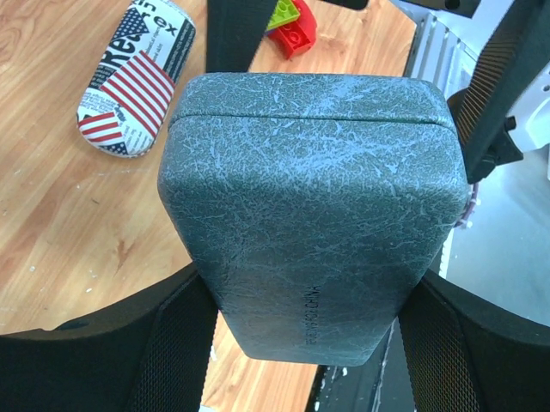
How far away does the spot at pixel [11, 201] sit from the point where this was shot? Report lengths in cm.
28.9 cm
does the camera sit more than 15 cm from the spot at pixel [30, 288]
yes
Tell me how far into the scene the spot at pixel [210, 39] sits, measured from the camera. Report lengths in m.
0.124 m
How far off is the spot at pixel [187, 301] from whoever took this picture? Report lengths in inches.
4.1 in
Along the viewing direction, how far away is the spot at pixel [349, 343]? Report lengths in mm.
148 mm
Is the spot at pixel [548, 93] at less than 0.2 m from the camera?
no
